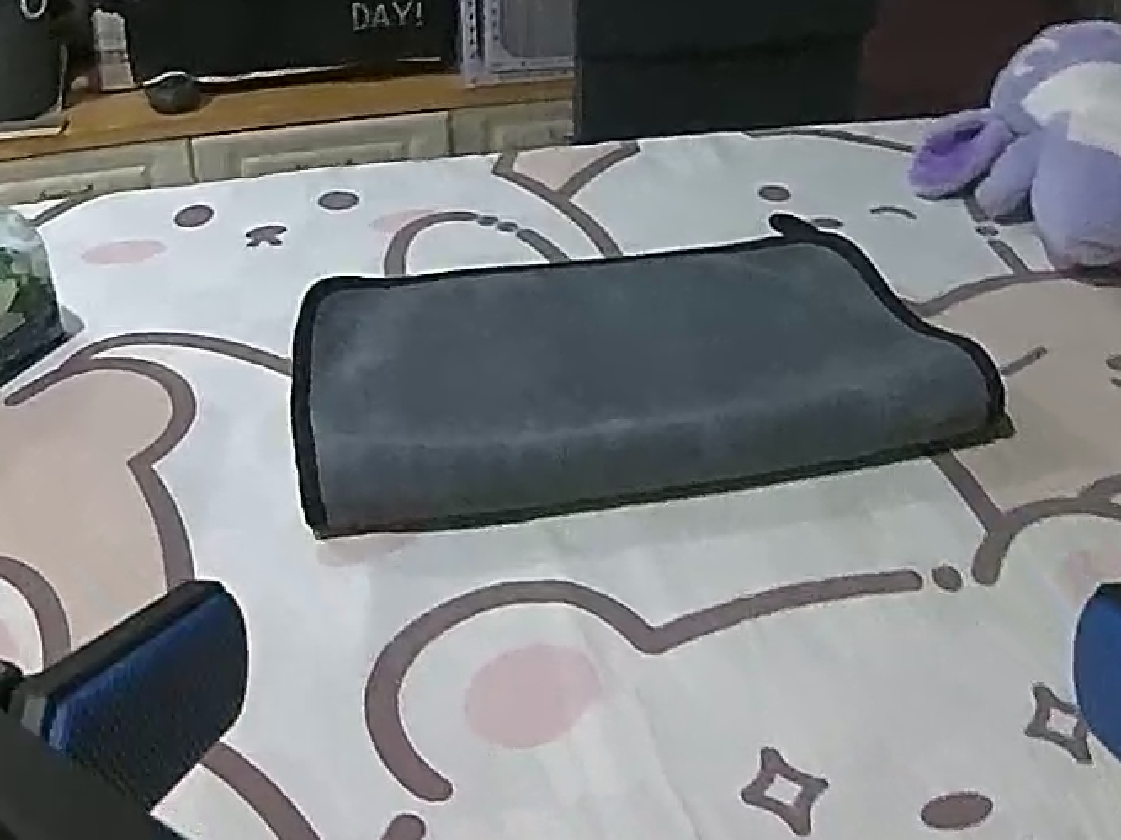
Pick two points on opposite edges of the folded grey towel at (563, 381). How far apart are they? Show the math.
Real size ≈ 30.6 cm
Endpoints: (291, 419), (945, 330)
Size in pixels = √((945 - 291)² + (419 - 330)²) = 660 px
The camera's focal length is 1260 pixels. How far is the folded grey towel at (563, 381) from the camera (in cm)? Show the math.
Depth = focal length × real size / size in pixels = 1260 × 30.6 / 660 = 58.4 cm
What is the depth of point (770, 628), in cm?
44.6
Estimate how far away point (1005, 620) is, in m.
0.45
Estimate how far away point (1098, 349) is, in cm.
61.7
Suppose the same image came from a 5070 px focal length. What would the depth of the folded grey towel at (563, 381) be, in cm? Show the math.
Depth = focal length × real size / size in pixels = 5070 × 30.6 / 660 = 235.1 cm
